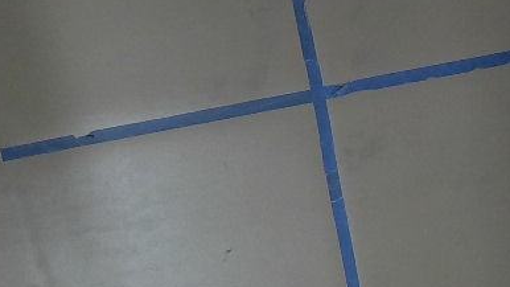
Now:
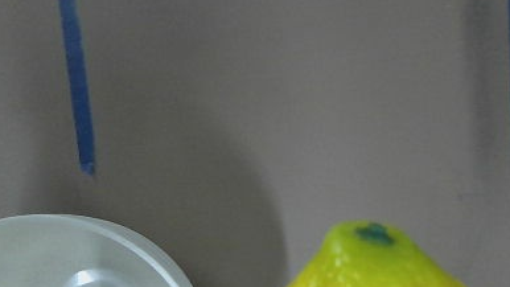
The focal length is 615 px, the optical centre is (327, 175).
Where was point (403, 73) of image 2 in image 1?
out of view
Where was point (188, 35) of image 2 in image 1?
out of view
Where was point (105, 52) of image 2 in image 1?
out of view
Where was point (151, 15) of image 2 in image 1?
out of view
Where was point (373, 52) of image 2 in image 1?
out of view
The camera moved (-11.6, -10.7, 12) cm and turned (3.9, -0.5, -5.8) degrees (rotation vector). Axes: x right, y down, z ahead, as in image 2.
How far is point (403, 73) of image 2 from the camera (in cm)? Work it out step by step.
In image 1: out of view, so can't triangulate
Depth by eye ≈ 33.6 cm
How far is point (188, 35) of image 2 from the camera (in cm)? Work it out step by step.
In image 1: out of view, so can't triangulate
Depth by eye ≈ 33.6 cm
